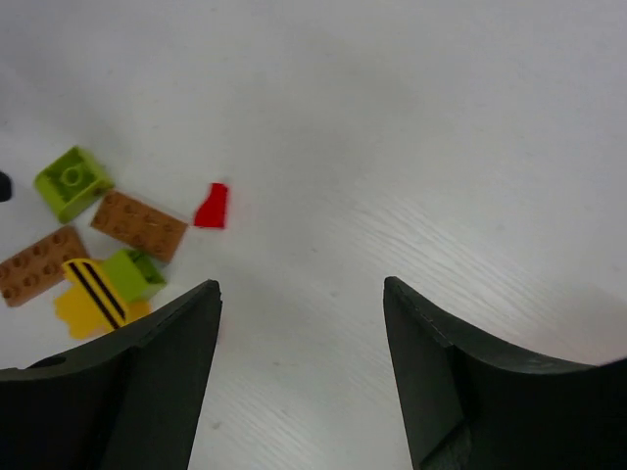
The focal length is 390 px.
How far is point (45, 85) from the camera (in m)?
0.295
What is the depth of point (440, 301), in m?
0.275
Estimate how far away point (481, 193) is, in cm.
28.2
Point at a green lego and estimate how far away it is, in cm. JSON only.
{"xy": [74, 180], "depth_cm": 27.3}
